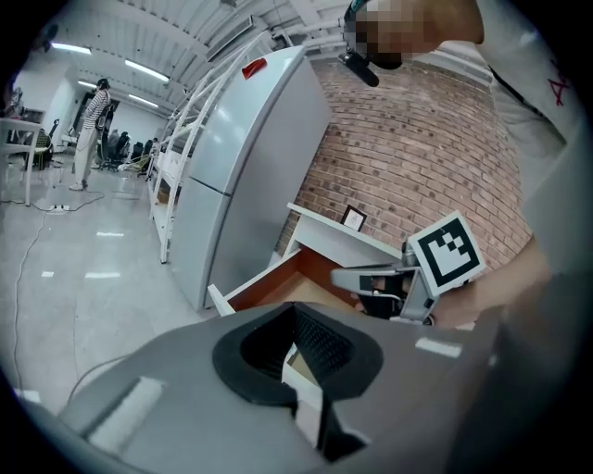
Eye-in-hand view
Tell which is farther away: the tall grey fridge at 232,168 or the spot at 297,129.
The more distant is the spot at 297,129.
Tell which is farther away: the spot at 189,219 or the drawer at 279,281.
The more distant is the spot at 189,219.
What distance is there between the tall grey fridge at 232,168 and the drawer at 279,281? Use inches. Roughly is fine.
Looks like 17 in.
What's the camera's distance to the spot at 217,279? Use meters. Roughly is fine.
About 0.66 m.
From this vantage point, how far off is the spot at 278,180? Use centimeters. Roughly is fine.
The camera is 72 cm from the spot at 278,180.
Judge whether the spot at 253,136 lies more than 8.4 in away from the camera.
yes
